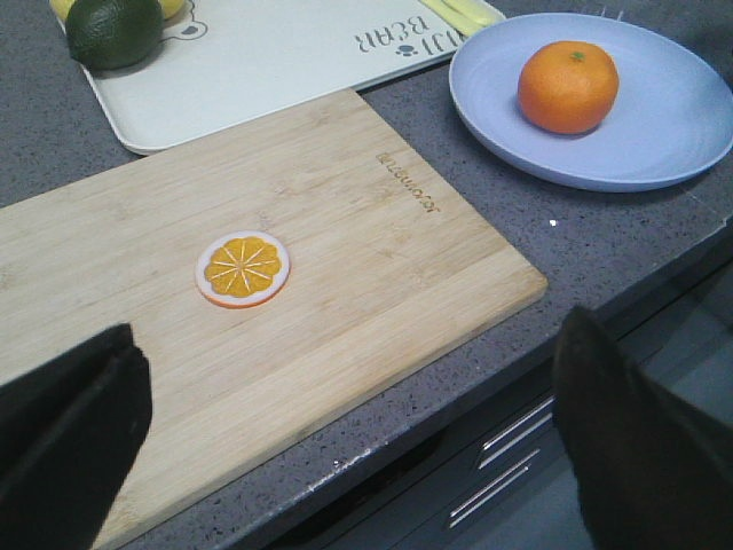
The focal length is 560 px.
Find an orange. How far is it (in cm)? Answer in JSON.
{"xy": [568, 80], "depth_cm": 41.3}
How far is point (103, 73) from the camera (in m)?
0.501
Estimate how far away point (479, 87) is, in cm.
48.2
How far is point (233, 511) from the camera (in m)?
0.271
